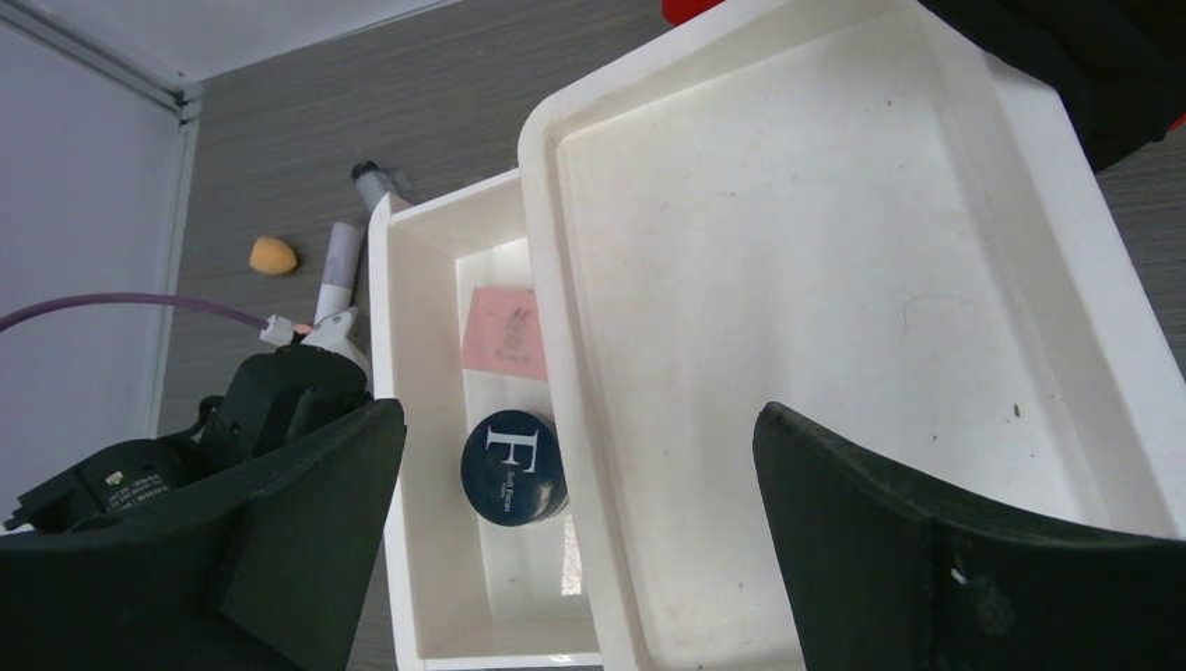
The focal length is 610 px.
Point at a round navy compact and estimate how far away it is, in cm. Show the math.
Position in the image: (512, 471)
Edge pixels: (500, 413), (521, 524)
Size in the image = sqrt((521 - 500)**2 + (524 - 413)**2) = 113 px
Real size ~ 6.1 cm
Distance = focal length * real size / size in the image = 610 * 6.1 / 113 = 32.9 cm
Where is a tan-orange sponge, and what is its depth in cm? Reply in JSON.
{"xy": [273, 257], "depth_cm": 64.6}
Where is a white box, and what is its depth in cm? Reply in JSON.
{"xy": [483, 579], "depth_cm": 35.5}
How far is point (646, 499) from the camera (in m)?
0.247
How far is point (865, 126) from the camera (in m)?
0.241
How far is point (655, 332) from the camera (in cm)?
25.8
